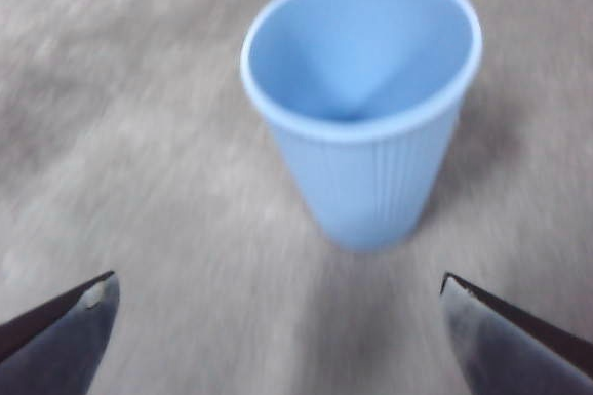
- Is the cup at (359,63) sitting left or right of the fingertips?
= right
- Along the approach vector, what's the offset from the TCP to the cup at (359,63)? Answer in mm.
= 101
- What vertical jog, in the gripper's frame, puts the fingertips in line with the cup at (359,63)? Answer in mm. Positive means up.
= 52
